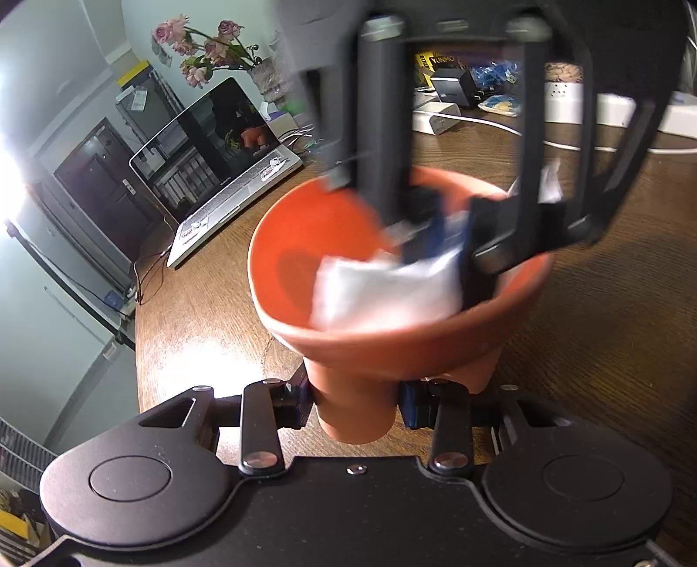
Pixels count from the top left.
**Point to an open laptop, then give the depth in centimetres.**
(227,175), 70 centimeters

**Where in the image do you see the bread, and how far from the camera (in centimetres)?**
I'd need a view that shows the bread, and this one doesn't.

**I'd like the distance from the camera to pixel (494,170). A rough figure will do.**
That's 29 centimeters.

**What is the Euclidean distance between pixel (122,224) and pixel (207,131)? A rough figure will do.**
My estimate is 396 centimeters.

